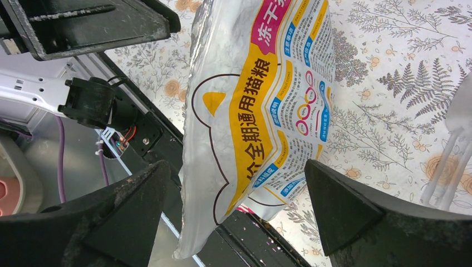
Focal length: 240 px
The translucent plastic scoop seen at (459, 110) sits 38.2 centimetres from the gripper's fingertips.
